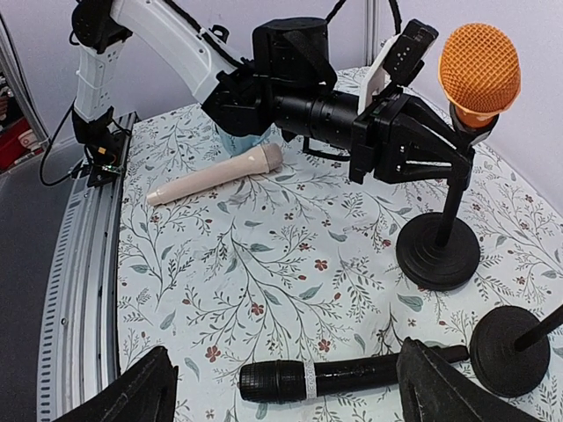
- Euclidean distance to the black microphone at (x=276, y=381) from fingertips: 17.8 centimetres.
